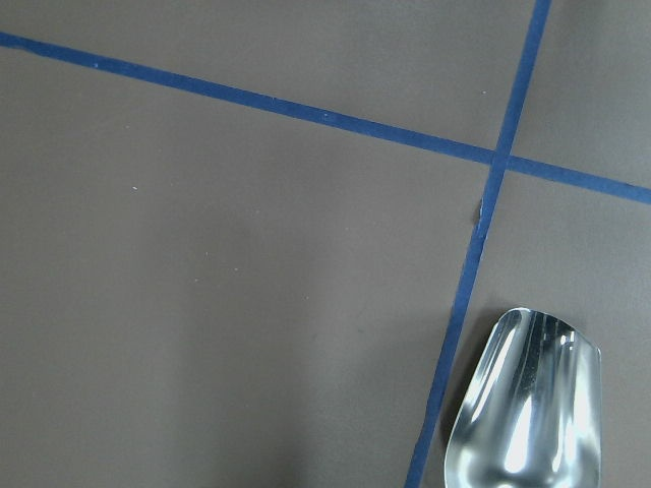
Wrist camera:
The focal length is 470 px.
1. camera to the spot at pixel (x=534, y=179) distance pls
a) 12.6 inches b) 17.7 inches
a
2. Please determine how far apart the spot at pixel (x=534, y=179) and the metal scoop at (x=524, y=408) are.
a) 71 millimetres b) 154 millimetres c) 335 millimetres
b
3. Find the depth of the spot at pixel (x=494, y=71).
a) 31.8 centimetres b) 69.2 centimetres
a
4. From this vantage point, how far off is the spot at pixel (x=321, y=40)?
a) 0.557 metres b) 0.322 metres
b
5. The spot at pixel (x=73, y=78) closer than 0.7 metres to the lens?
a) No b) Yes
b
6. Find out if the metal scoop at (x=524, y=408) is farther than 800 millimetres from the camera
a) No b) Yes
a
